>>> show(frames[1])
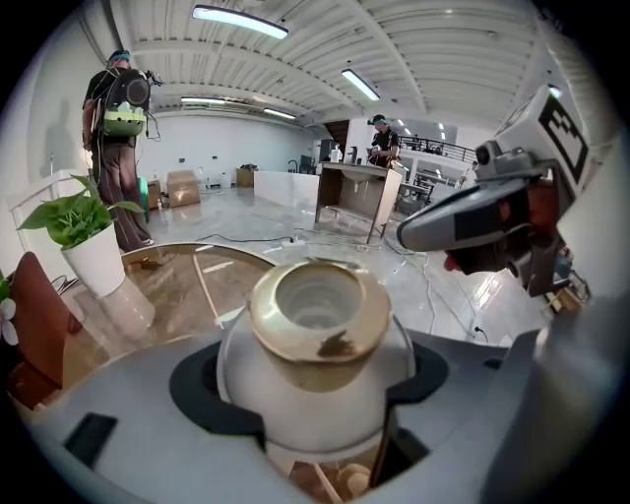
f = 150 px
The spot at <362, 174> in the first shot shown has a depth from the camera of 4.8ft.
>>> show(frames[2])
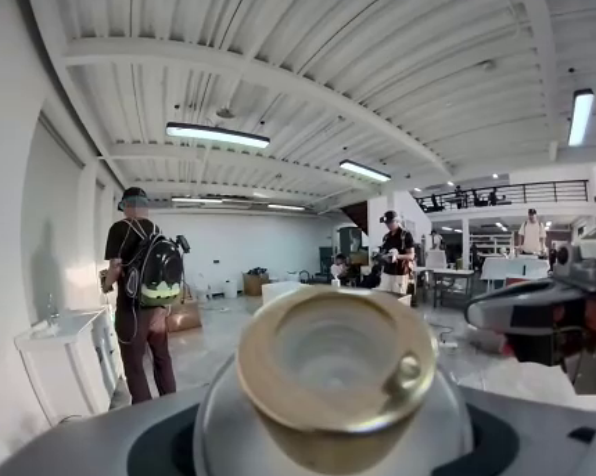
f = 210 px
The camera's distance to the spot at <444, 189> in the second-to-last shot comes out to 10.1ft.
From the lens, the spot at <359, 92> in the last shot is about 7.2ft away.
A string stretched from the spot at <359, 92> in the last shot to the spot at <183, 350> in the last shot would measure 13.1ft.
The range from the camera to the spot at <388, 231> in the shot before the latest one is 6.9ft.
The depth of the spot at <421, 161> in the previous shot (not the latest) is 25.4ft.
